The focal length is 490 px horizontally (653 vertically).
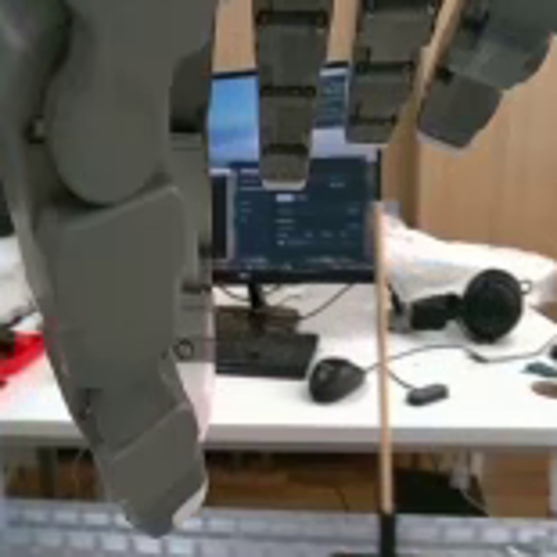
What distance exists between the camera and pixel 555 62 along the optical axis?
209.6 centimetres

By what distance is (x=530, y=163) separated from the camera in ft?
6.923

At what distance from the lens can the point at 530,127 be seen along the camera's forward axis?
6.903 feet

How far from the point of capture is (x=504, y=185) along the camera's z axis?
2.108m

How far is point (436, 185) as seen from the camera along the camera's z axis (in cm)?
209.0

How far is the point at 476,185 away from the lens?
6.892ft

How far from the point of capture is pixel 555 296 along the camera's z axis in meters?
0.966

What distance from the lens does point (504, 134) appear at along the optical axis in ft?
6.891
